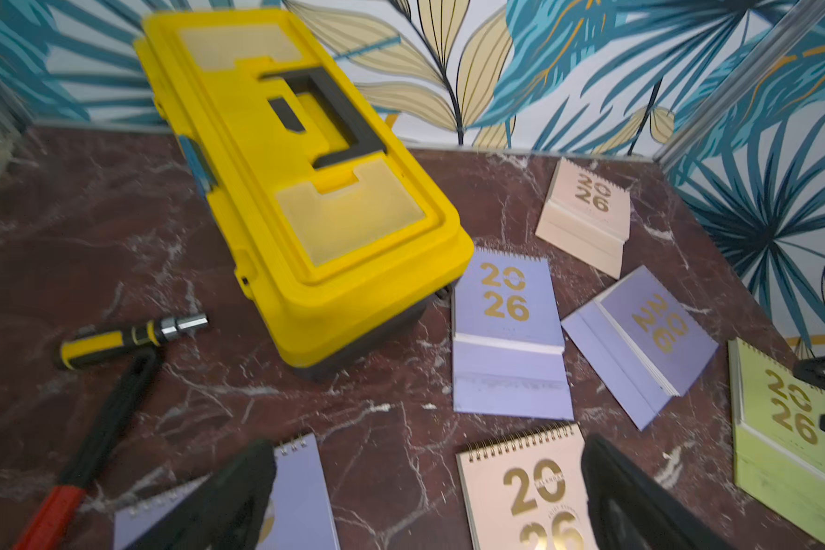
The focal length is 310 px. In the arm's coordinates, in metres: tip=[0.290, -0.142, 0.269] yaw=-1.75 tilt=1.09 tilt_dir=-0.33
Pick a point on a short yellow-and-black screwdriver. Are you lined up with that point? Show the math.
Short yellow-and-black screwdriver: pixel (86, 351)
Going straight down, the gripper lands at: (355, 481)
Error right in the image ≈ -0.252 m
Error up in the image ≈ 0.091 m
Image right, in the arm's axes = (cos(yaw), sin(yaw)) = (cos(-1.75), sin(-1.75)) = (-0.178, -0.984)
Image up, in the arm's axes = (-sin(yaw), cos(yaw)) = (0.984, -0.178)
Move = error right · image right + error up · image up = -0.252 · (-0.178, -0.984) + 0.091 · (0.984, -0.178) = (0.134, 0.232) m
Target = tip + move = (0.290, -0.142) + (0.134, 0.232) = (0.424, 0.090) m
Distance to move = √(0.134² + 0.232²) = 0.268 m
Lined up (within 0.02 m)? 0.268 ≥ 0.02, so no
